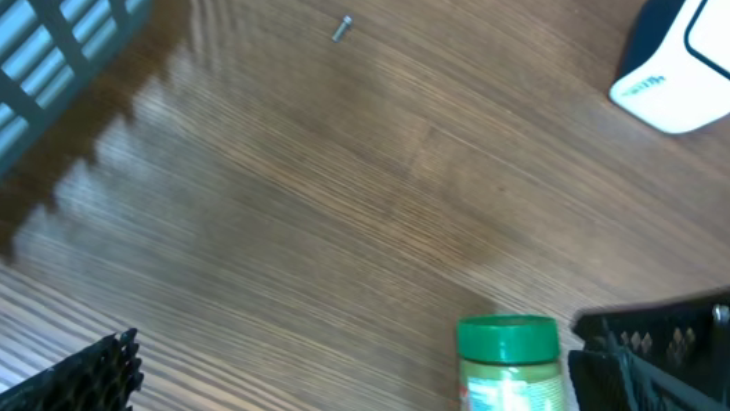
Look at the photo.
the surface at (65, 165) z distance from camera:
275 mm.
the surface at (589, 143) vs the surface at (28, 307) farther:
The surface at (589, 143).
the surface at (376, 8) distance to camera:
356 mm.
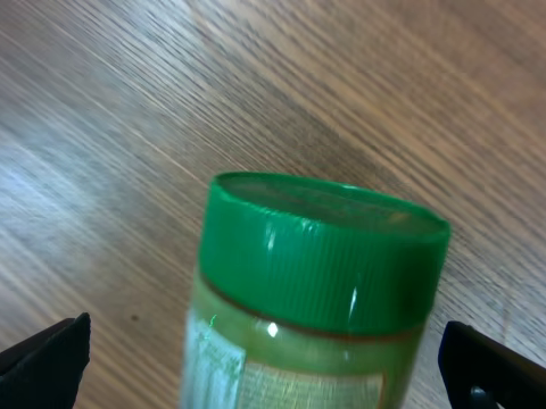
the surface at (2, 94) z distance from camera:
144 mm.
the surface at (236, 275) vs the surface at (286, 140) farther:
The surface at (286, 140).
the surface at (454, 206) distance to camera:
134 mm.
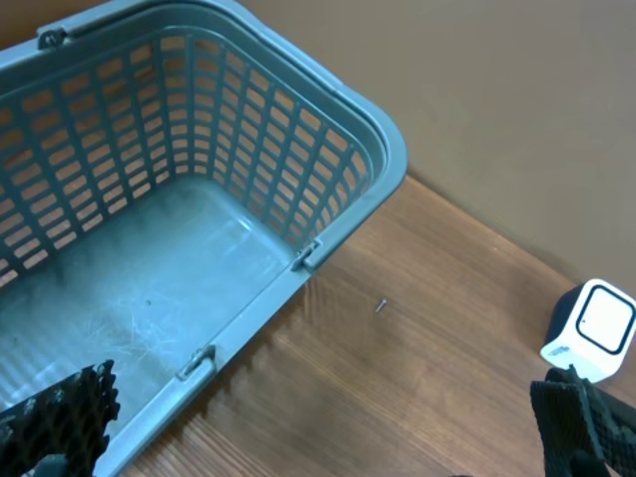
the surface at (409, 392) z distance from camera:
558 mm.
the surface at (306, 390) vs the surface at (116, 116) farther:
The surface at (306, 390).
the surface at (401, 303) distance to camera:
621 mm.
